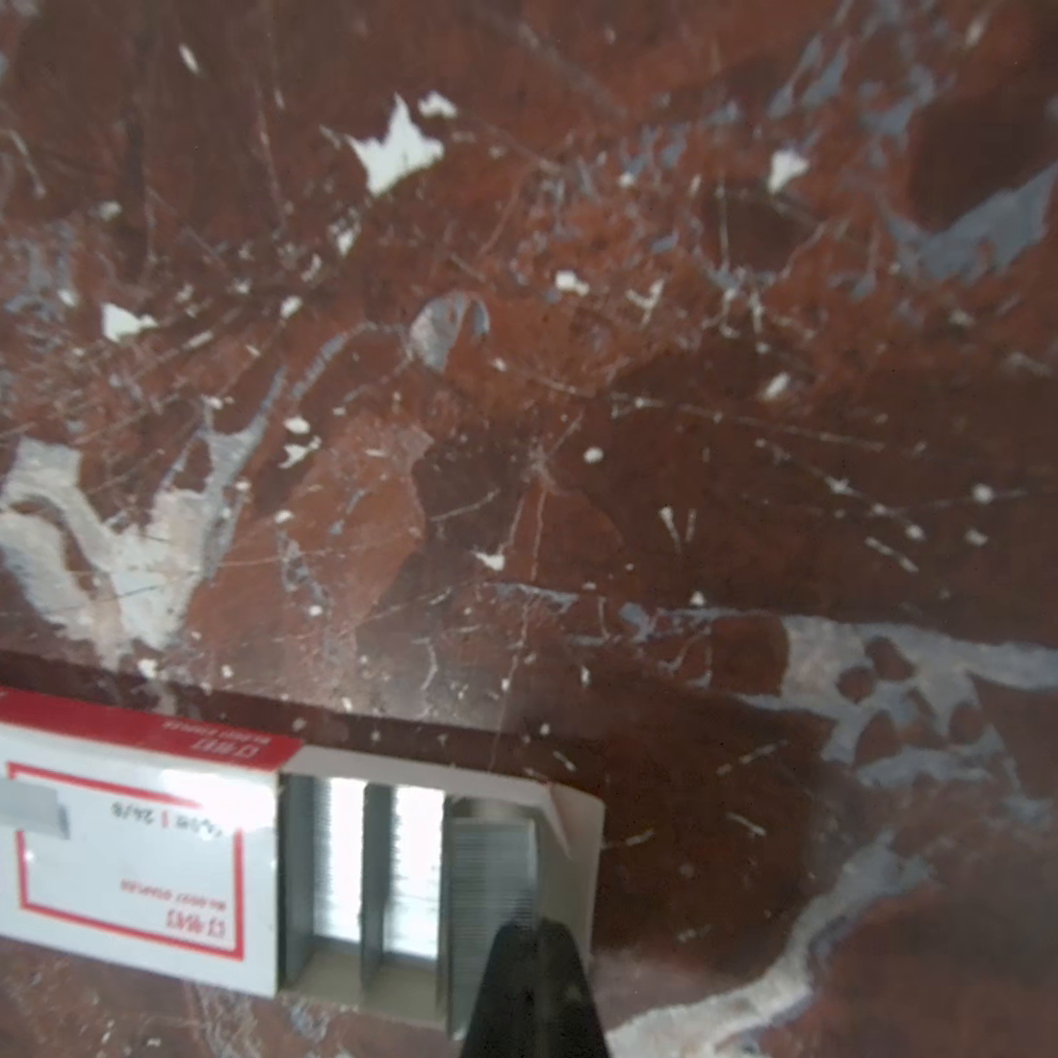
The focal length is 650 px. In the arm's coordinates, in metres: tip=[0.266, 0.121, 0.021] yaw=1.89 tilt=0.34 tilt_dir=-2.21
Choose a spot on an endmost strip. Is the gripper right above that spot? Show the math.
Endmost strip: pixel (489, 869)
Spot straight below the gripper: (535, 888)
Error right in the picture ≈ -0.004 m
Error up in the picture ≈ 0.013 m
Picture right, in the arm's axes = (cos(yaw), sin(yaw)) = (cos(1.89), sin(1.89)) = (-0.314, 0.949)
Picture up, in the arm's axes = (-sin(yaw), cos(yaw)) = (-0.949, -0.314)
Move = error right × picture right + error up × picture up = -0.004 × (-0.314, 0.949) + 0.013 × (-0.949, -0.314) = (-0.011, -0.008) m
Goal = tip + move = (0.266, 0.121) + (-0.011, -0.008) = (0.255, 0.113) m
Distance to move = √((-0.011)² + (-0.008)²) = 0.014 m
Lined up (within 0.02 m)? 0.014 < 0.02, so yes
